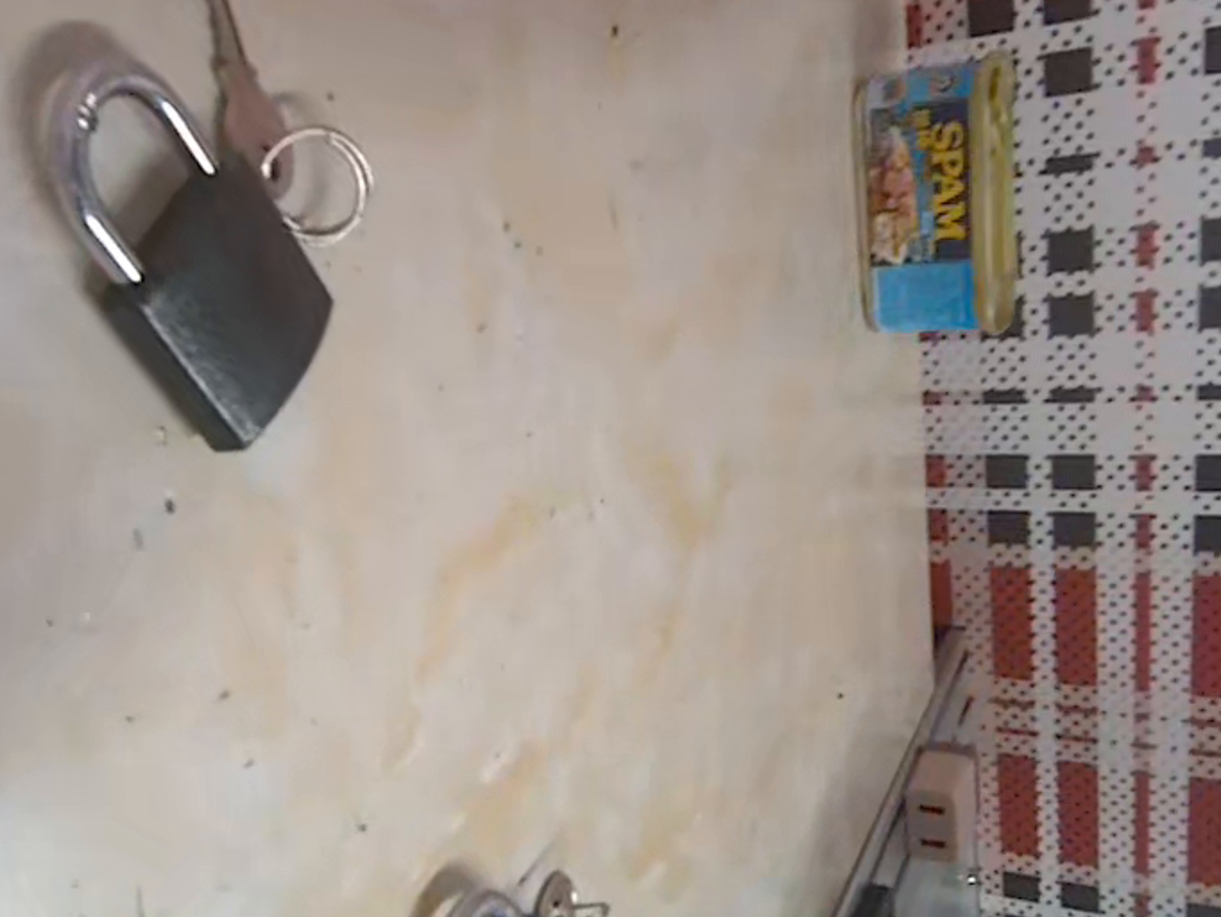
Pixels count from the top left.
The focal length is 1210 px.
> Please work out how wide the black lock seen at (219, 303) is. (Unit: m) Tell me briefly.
0.030 m, roughly.
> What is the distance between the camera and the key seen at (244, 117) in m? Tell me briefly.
The camera is 0.191 m from the key seen at (244, 117).
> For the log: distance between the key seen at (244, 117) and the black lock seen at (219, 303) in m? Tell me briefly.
Around 0.034 m, point to point.
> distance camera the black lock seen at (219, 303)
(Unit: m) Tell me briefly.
Roughly 0.176 m from the viewpoint.
